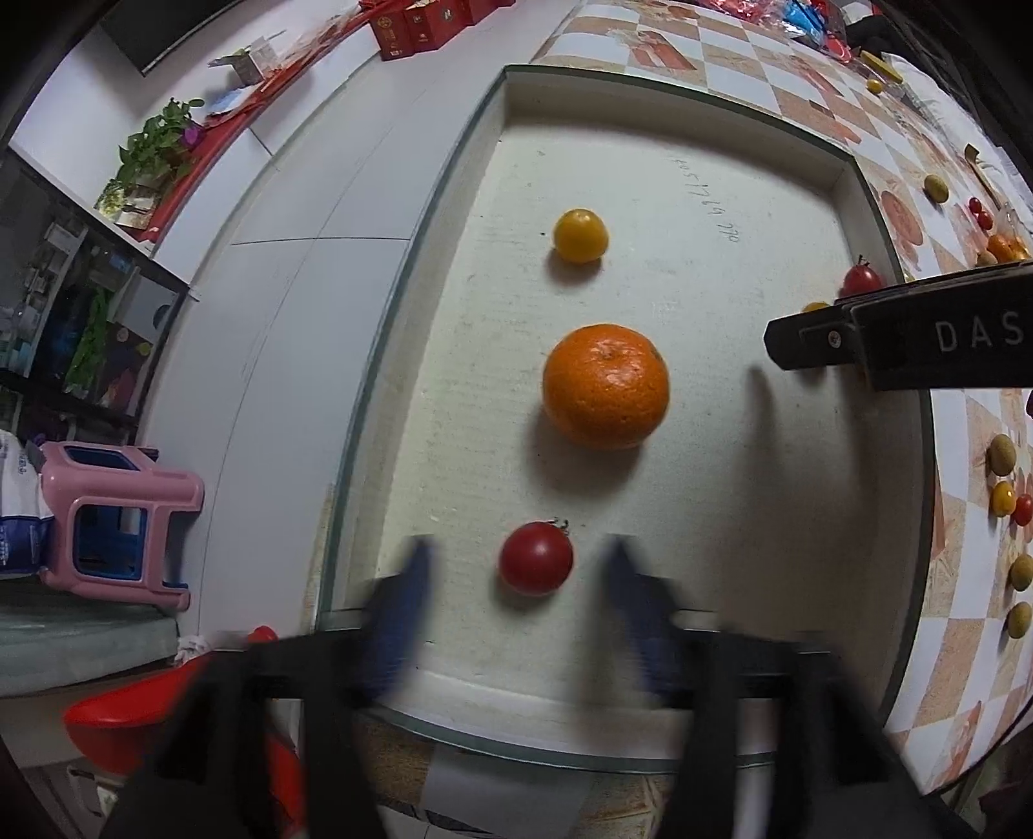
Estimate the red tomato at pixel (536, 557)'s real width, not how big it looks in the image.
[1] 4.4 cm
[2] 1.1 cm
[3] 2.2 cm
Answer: 3
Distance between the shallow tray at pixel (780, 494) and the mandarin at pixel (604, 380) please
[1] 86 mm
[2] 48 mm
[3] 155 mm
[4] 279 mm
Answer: 1
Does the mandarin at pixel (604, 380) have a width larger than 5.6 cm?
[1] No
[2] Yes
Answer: 1
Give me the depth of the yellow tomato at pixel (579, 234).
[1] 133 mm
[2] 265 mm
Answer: 1
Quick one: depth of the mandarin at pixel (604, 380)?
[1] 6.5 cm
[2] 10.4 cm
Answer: 2
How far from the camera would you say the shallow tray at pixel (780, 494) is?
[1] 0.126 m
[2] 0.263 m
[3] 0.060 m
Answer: 1
